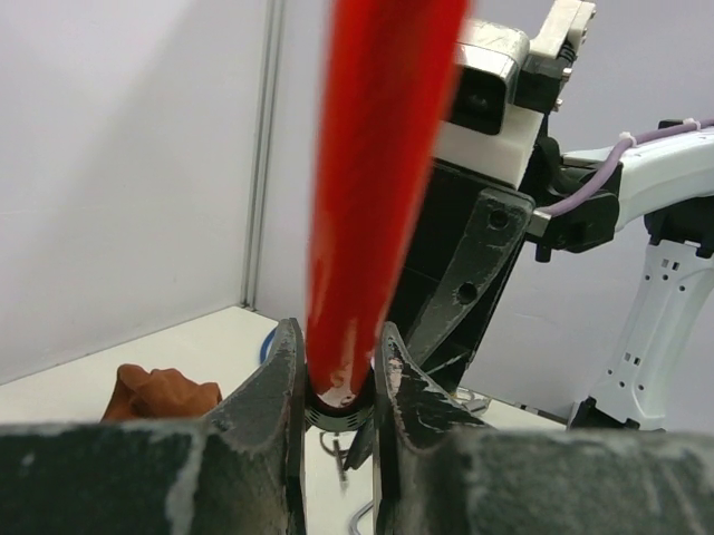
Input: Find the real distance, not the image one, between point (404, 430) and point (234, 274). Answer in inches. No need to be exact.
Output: 42 inches.
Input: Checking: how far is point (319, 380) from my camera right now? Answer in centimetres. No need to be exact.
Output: 11 centimetres.
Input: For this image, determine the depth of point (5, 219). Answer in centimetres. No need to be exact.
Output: 65 centimetres.
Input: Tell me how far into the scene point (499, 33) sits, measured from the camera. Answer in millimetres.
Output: 185 millimetres.
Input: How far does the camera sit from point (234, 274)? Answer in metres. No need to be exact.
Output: 1.10 metres.
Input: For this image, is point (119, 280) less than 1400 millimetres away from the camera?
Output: Yes.
